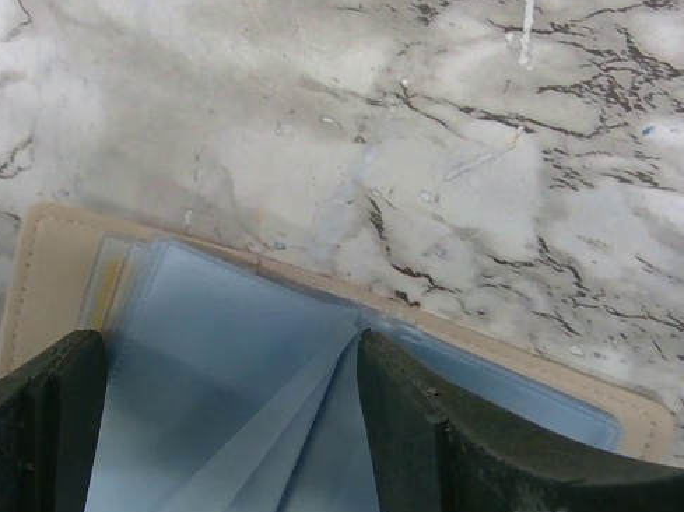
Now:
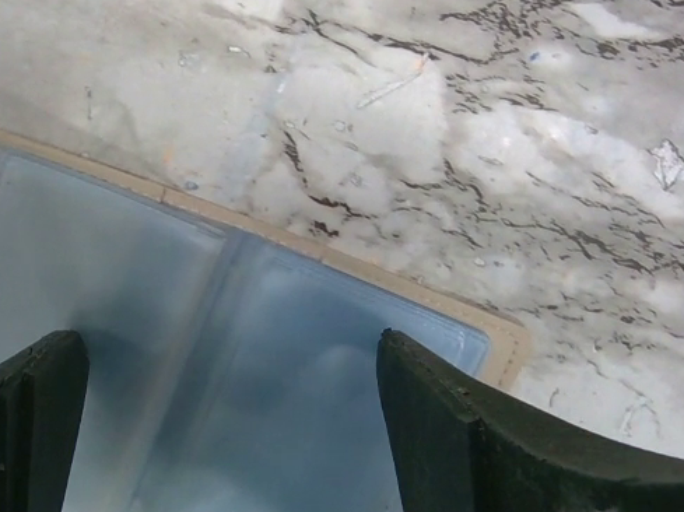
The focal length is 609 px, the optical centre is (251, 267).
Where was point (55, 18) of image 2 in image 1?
[174, 92]
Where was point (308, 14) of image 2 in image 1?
[399, 88]
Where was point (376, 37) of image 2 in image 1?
[468, 109]
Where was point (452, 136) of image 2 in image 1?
[548, 212]
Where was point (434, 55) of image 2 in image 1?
[529, 128]
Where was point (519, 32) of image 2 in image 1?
[629, 105]
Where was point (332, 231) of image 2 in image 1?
[413, 301]
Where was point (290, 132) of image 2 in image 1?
[375, 200]
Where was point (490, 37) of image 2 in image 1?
[594, 110]
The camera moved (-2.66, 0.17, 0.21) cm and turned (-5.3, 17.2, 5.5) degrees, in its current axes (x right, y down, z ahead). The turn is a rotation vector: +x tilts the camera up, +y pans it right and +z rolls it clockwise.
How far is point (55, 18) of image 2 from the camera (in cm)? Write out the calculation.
In image 1: (174, 92)
Lens distortion: small
Without the rotation = (174, 92) rotated by (5.3, -17.2, -5.5) degrees = (-54, 27)
Shift in x = -54 - 55 = -109 px
Pixels from centre = -54 - 251 = -305 px
Depth = (focal length * move right - pixels from centre * move ahead) / shift = (609 * (-2.66) - (-305) * 0.21) / (-109) = (-1619.94 - (-64.05)) / (-109) = -1555.89 / (-109) = 14.3 cm
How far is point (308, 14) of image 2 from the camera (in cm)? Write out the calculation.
In image 1: (399, 88)
Lens distortion: small
Without the rotation = (399, 88) rotated by (5.3, -17.2, -5.5) degrees = (195, 25)
Shift in x = 195 - 308 = -113 px
Pixels from centre = 195 - 251 = -56 px
Depth = (focal length * move right - pixels from centre * move ahead) / shift = (609 * (-2.66) - (-56) * 0.21) / (-113) = (-1619.94 - (-11.76)) / (-113) = -1608.18 / (-113) = 14.2 cm
